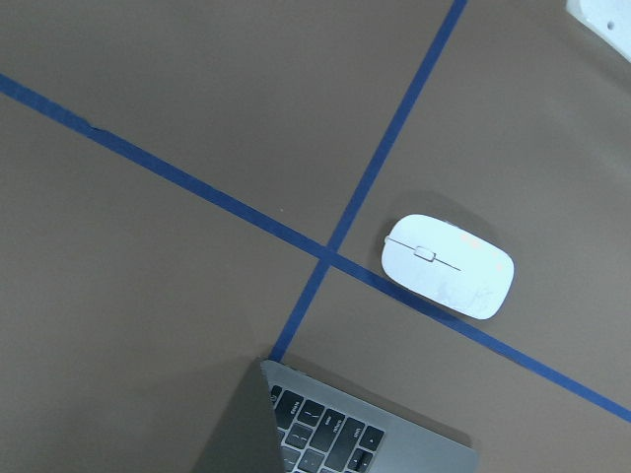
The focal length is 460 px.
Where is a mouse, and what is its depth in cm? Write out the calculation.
Position in the image: (448, 267)
Endpoints: (430, 299), (463, 231)
Span in pixels = √((463 - 430)² + (299 - 231)²) = 76 px
Physical span ≈ 5.8 cm
Depth = focal length · physical span / span in pixels = 460 · 5.8 / 76 = 35.1 cm
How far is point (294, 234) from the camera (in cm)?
33.5
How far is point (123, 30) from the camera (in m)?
0.290
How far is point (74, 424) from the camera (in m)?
0.306
